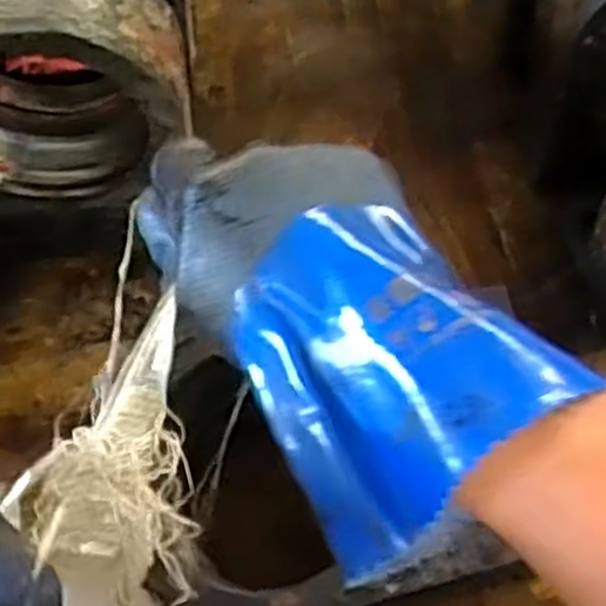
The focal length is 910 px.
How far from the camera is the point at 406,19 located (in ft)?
3.313

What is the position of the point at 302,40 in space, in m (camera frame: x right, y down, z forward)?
(-0.001, -0.287, 0.996)

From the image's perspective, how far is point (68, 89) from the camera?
79.5 centimetres

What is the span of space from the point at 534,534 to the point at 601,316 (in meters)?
0.584

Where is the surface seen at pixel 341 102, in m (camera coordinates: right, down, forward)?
(0.039, -0.208, 0.945)

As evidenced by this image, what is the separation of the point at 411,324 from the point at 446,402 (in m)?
0.029

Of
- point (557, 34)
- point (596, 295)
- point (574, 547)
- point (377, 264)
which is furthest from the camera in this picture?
point (596, 295)

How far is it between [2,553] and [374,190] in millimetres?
183

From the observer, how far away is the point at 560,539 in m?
0.282

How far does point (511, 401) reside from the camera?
282 mm

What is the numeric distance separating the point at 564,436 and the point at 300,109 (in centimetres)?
71.6

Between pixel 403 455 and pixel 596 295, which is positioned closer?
pixel 403 455

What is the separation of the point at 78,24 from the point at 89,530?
39.9 cm

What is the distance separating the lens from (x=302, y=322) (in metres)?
0.322

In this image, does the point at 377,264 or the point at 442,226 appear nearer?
the point at 377,264

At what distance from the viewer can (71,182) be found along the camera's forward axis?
78.6 centimetres

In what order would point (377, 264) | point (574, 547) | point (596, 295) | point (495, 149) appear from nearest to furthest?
point (574, 547), point (377, 264), point (596, 295), point (495, 149)

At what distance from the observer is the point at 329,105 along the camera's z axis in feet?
3.102

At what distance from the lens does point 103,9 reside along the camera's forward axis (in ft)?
2.062

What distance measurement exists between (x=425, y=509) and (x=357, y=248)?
0.092m

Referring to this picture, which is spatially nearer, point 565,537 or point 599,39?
point 565,537

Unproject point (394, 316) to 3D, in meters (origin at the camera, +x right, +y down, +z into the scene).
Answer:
(0.030, 0.005, 0.304)

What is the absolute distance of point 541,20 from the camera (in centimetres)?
75.0
